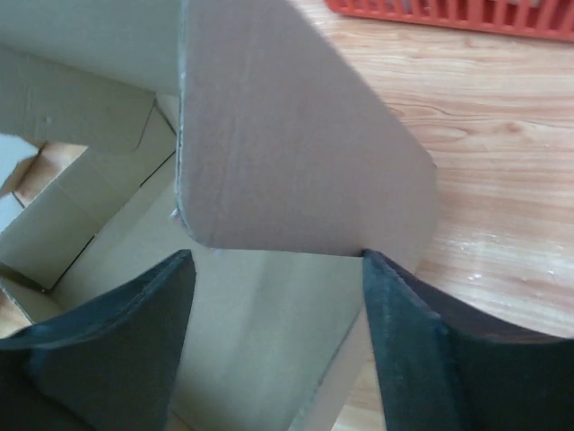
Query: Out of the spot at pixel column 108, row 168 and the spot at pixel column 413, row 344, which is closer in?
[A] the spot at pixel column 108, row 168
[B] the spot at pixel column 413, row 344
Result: B
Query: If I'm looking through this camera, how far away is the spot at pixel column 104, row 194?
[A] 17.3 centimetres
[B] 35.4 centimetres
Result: B
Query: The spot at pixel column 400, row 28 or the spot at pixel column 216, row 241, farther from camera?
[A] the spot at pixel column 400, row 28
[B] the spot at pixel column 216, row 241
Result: A
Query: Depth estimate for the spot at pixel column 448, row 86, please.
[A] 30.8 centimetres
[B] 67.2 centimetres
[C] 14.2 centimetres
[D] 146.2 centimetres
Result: A
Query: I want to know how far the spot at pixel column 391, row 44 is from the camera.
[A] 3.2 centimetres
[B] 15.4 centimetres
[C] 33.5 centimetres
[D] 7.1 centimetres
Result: C
